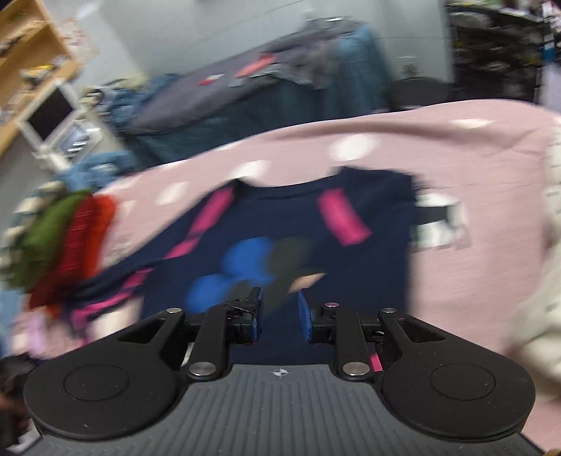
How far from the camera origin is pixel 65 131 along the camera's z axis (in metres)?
1.018

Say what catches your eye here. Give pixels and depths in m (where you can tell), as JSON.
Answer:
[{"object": "cream cloth", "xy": [540, 316]}, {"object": "wooden shelf", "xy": [27, 52]}, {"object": "cluttered table", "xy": [245, 91], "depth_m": 0.844}, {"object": "shirt", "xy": [367, 262], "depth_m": 0.249}]

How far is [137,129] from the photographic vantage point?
143.2cm

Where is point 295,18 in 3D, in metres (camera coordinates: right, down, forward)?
(0.075, -1.190, 1.150)

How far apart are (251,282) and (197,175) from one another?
34.5 centimetres

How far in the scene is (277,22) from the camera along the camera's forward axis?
121.7 cm

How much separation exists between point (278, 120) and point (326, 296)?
0.797 metres

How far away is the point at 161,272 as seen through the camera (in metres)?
0.402

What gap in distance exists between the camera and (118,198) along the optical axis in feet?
2.342

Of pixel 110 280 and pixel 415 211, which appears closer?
pixel 415 211

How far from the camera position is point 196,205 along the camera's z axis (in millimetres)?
471

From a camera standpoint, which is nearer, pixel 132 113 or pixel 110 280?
pixel 110 280

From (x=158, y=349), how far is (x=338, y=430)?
50 mm

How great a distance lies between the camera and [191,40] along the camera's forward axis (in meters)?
1.579

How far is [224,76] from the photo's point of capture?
105.5 cm

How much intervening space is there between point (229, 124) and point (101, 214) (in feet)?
2.160

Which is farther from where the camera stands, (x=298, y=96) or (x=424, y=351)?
(x=298, y=96)

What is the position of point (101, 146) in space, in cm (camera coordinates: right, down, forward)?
(-95.0, -43.0, 110.9)
